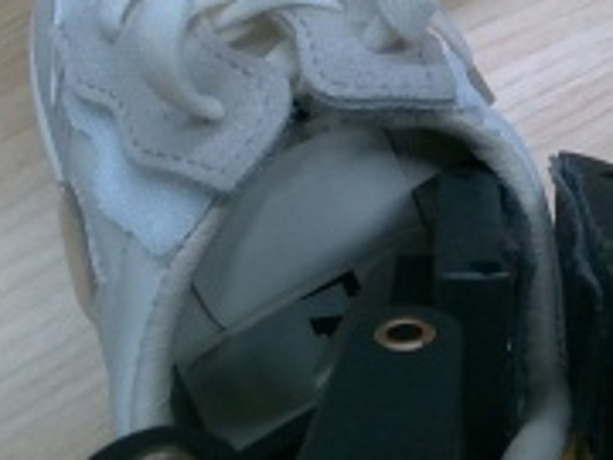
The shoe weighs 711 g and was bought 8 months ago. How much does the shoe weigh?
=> The shoe weighs 711 g.
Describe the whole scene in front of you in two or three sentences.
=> A pale shoe with cream laces and stitched grey panels sits on a light wood-grain surface. Dark parts, one with a copper-coloured ring, extend into the shoe's opening from the lower right. Inside the shoe there is a pale, flat-looking piece with some black markings.
what depth is the shoe near (178, 73) at
Give it in inches.
=> 3.7
Estimate depth: the spot at pixel (32, 390). Give it in inches.
=> 6.8
Range to the spot at pixel (127, 253), in inches?
=> 3.9
Could you estimate how far the spot at pixel (154, 407) is from the camera, in inches?
=> 3.8
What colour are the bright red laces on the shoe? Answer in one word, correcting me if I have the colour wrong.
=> Cream
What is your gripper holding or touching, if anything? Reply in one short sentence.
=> Your dark gripper parts reach into the opening of the shoe, but it isn't clear whether they are gripping anything.
